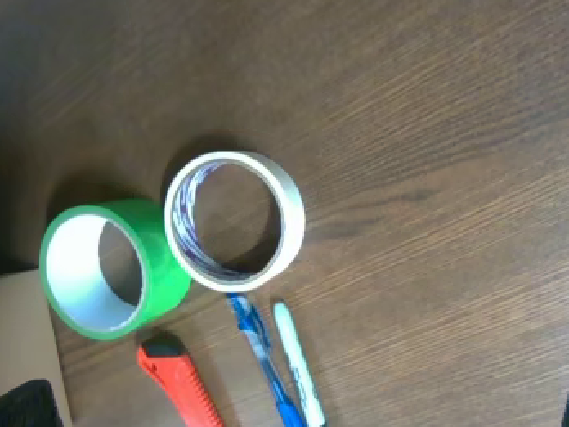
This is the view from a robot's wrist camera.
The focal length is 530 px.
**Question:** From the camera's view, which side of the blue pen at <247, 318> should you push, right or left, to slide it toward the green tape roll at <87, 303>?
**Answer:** right

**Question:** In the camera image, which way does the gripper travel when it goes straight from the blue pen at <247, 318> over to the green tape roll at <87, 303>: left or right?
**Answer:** left

